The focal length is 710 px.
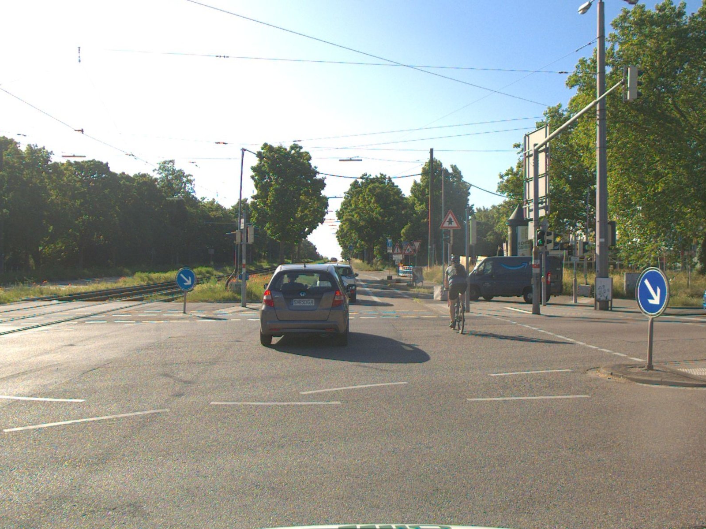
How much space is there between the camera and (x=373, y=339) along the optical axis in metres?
14.1

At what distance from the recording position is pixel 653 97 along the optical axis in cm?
3860

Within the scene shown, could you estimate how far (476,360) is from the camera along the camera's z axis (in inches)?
434

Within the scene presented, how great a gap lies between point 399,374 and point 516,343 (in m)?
4.71

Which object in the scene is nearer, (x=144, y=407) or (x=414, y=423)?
(x=414, y=423)

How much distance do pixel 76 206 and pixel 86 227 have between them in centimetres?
871

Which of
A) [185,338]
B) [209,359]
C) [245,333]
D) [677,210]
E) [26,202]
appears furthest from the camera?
[26,202]

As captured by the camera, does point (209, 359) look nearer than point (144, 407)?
No

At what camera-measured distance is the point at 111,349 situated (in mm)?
12194

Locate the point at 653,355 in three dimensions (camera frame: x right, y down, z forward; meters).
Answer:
(4.96, 1.43, 11.76)

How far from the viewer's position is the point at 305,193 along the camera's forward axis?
47.1 meters

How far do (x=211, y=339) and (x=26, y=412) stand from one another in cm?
669

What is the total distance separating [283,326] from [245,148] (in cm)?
1887

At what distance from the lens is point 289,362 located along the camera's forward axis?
432 inches

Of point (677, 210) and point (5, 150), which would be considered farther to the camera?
point (5, 150)

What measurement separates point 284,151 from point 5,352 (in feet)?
122

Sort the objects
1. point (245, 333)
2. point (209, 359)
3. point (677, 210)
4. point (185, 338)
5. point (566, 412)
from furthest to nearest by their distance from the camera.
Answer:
point (677, 210), point (245, 333), point (185, 338), point (209, 359), point (566, 412)

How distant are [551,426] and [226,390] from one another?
12.3 feet

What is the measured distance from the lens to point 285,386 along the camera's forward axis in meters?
8.65

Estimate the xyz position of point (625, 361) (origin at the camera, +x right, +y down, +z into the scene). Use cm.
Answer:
(397, 135, 1038)

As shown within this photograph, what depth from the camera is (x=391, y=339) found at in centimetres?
1428

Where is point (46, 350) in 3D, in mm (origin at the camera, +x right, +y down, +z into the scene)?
(-5202, 1395, 12138)

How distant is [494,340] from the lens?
14.1 meters
